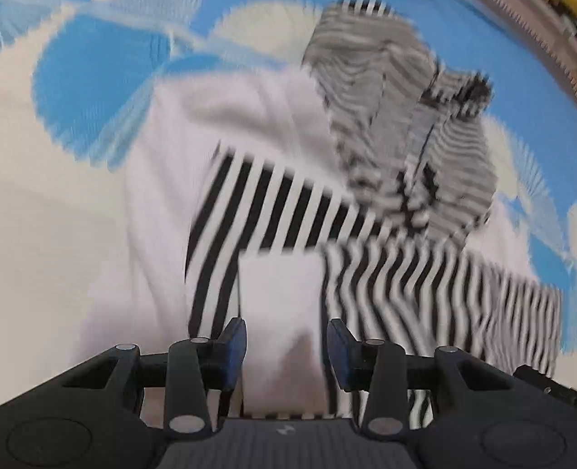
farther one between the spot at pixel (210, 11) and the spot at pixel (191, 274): the spot at pixel (210, 11)
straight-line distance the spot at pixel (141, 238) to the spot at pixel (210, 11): 28.3 cm
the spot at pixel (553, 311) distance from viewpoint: 38.2 cm
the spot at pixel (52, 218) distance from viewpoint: 21.5 cm
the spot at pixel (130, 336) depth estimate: 21.3 cm
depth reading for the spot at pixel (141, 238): 23.4 cm
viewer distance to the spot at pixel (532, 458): 3.9 cm
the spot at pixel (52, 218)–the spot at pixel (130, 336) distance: 11.1 cm
